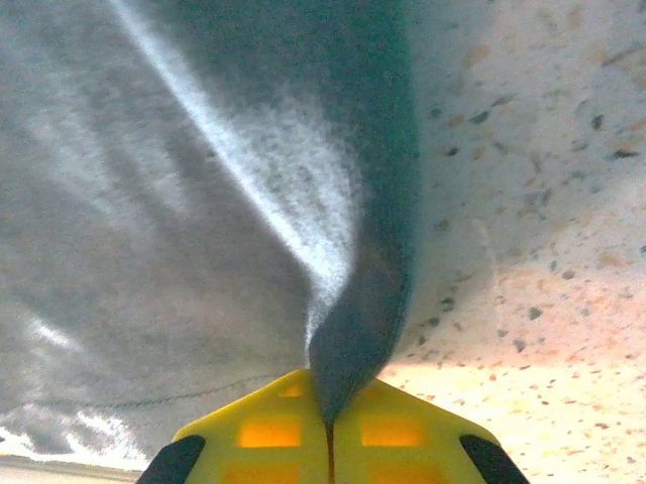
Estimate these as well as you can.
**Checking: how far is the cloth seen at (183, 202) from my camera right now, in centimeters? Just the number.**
7.8

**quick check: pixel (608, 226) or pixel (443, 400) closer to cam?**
pixel (608, 226)

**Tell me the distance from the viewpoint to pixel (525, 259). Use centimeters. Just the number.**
7.5

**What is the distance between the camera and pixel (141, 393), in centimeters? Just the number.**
10.8

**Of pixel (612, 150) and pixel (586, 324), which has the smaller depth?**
pixel (612, 150)

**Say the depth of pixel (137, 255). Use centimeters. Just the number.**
8.8

